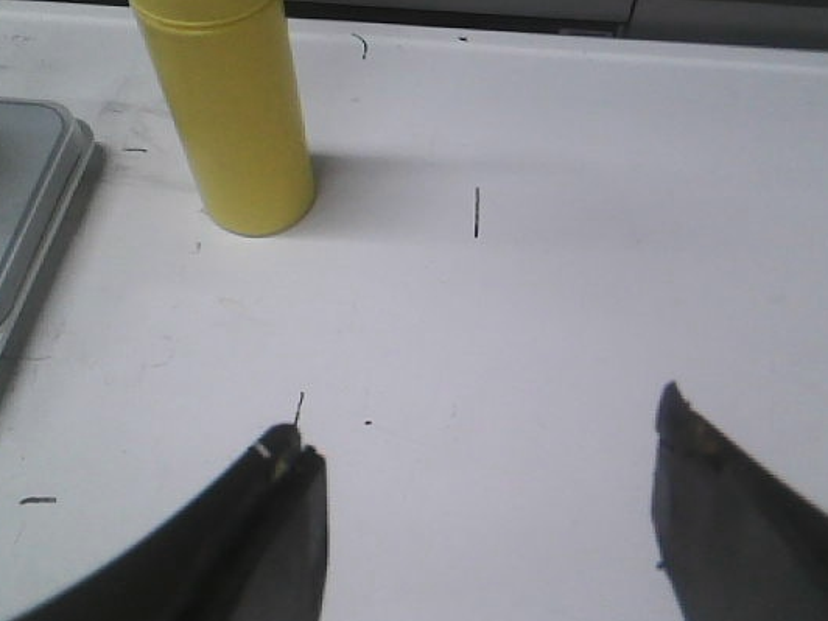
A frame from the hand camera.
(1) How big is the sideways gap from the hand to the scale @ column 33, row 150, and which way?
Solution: 0.237 metres to the left
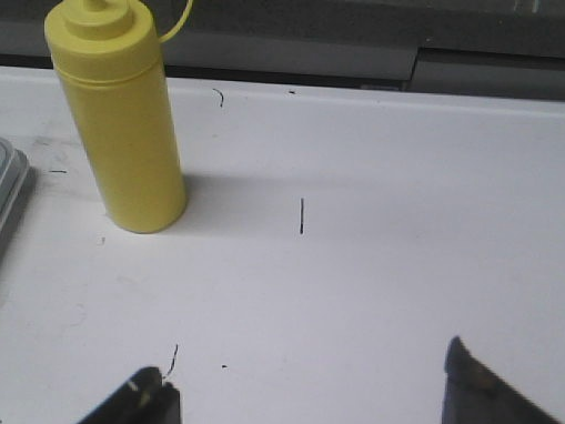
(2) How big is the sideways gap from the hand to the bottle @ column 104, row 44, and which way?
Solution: 0.110 metres to the left
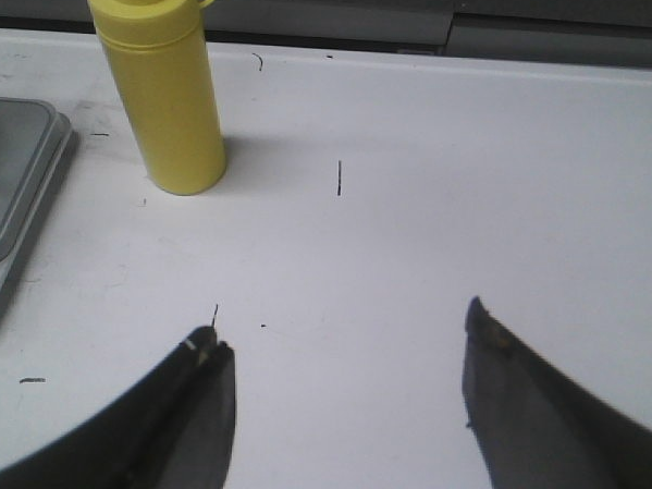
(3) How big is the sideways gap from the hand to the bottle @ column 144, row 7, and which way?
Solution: 0.111 metres to the left
